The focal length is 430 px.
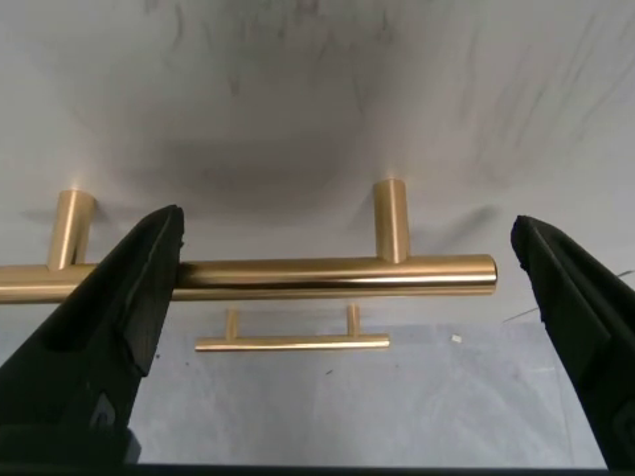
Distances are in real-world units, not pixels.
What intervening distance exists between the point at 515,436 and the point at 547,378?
8.0 centimetres

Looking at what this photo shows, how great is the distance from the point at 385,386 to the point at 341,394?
0.171ft

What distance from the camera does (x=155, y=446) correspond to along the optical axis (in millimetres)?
483

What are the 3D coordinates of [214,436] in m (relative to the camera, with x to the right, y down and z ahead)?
(-0.116, 0.226, 0.487)

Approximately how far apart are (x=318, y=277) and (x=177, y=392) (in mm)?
432

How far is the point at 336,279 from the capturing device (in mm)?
142

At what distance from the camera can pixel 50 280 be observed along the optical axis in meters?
0.136

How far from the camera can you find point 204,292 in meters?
0.141

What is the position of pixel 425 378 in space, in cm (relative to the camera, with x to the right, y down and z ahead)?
(12.7, 16.7, 50.7)

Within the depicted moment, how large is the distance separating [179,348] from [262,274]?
0.428 m

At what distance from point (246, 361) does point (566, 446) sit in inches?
14.74

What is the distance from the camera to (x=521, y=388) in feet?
1.649

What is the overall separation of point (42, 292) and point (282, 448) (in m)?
0.412

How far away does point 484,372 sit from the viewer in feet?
1.671

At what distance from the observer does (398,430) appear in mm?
485

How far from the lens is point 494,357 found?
1.691 ft

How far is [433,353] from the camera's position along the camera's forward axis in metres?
0.518

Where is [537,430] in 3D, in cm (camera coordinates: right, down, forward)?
(24.9, 21.8, 48.2)
